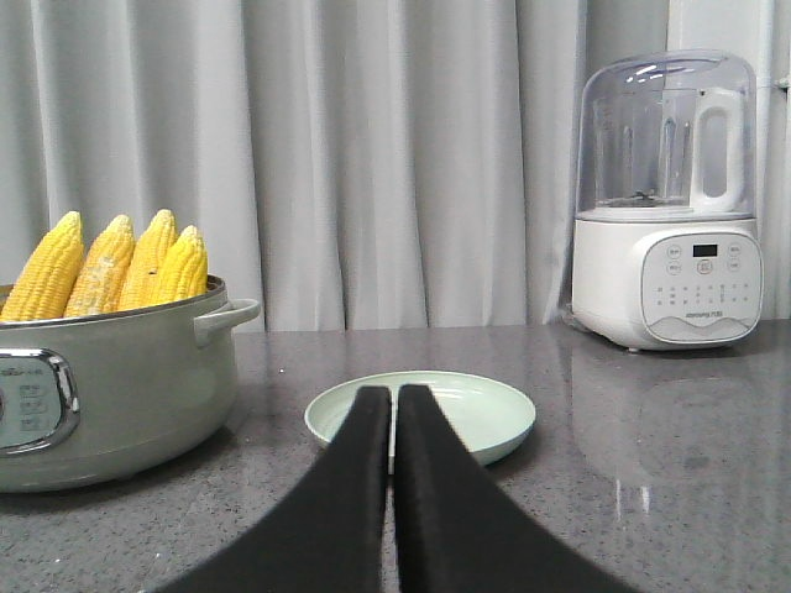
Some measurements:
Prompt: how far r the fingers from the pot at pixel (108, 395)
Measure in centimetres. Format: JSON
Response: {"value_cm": 37.9}

